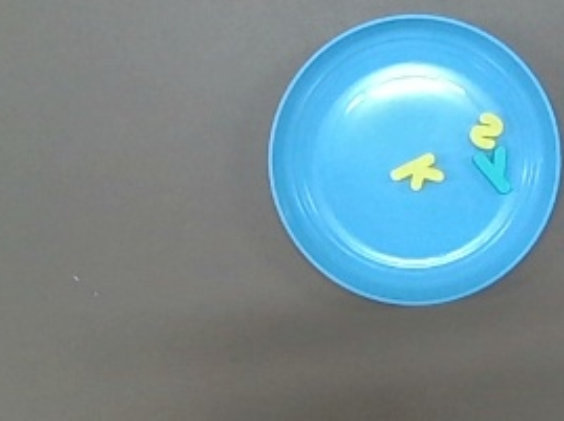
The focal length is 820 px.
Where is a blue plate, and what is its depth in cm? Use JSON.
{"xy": [416, 145], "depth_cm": 56.5}
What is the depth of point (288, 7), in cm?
56.6
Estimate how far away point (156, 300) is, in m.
0.586
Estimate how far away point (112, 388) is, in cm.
59.2
